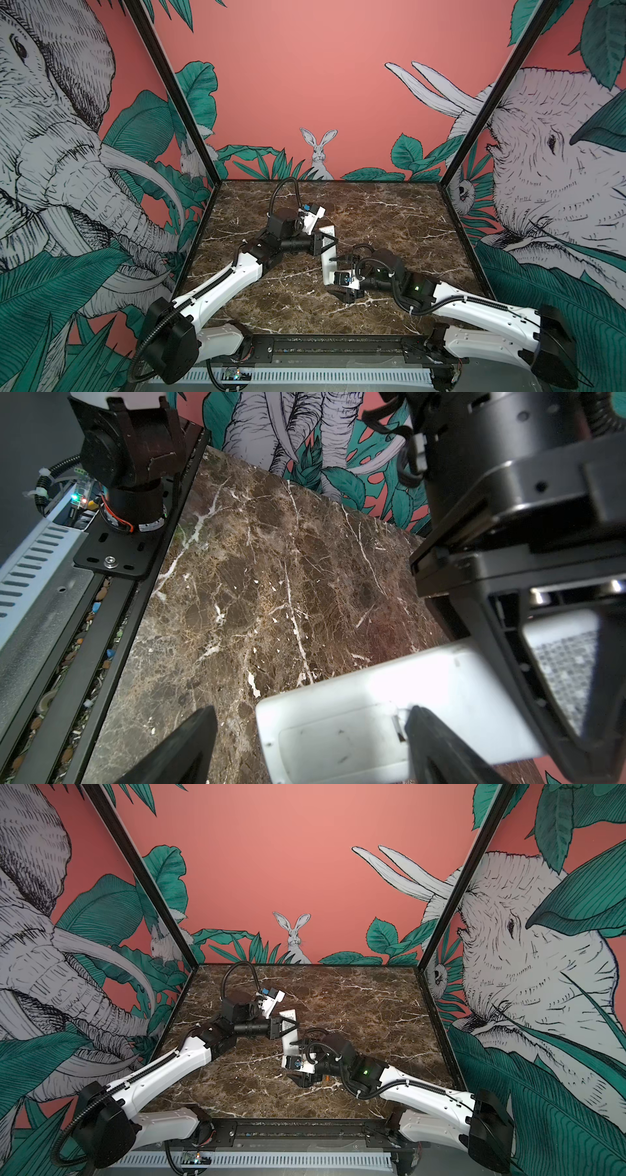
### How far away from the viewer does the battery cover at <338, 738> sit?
104 millimetres.

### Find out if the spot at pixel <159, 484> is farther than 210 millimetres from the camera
Yes.

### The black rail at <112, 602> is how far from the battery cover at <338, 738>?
294 millimetres.

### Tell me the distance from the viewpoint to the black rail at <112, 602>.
256 millimetres.

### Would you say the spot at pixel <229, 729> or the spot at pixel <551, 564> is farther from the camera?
The spot at pixel <229, 729>.

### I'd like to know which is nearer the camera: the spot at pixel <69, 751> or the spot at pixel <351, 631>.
The spot at pixel <69, 751>.

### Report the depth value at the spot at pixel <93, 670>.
220 millimetres.

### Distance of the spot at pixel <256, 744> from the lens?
249 millimetres.

